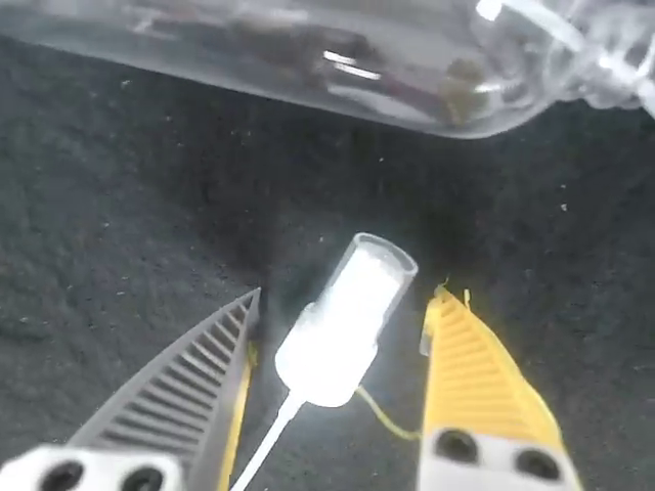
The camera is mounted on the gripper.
- Need depth of the point at (x=546, y=287) from the camera. I need it in cm. Roughly is fine. Number only.
= 14
- Can you tell how far the point at (x=88, y=95) is from the camera in cm? Roughly is fine. Number only.
= 14
- Compute the depth of the point at (x=74, y=106) in camera coordinates. I need it in cm. Roughly is fine. Number only.
= 14
- The point at (x=321, y=53) further away than the point at (x=177, y=451)?
= yes
- Looking at this photo, what's the depth of the point at (x=566, y=268) in cm? Roughly is fine. Number only.
= 13
- Check: the point at (x=508, y=278) nearer than 6 centimetres to camera?
= no
